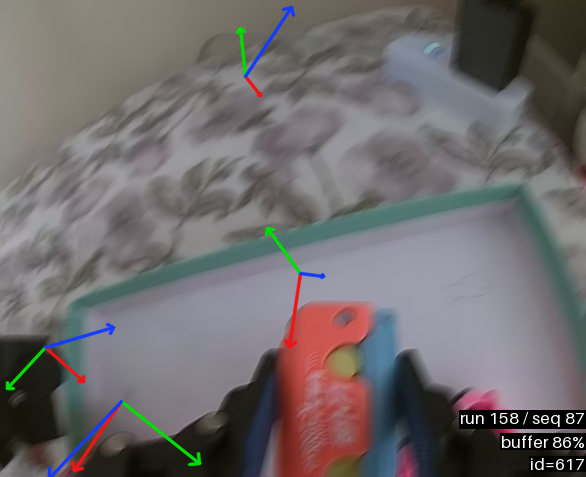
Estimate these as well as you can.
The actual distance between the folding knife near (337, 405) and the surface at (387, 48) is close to 258 mm.
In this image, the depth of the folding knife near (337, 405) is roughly 91 mm.
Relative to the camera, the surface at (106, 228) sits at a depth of 253 mm.
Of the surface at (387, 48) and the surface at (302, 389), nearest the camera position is the surface at (302, 389).
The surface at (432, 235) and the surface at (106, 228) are 251 mm apart.
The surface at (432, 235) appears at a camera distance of 176 mm.
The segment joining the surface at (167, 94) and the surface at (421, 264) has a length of 323 mm.
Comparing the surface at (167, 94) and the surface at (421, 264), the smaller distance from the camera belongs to the surface at (421, 264).
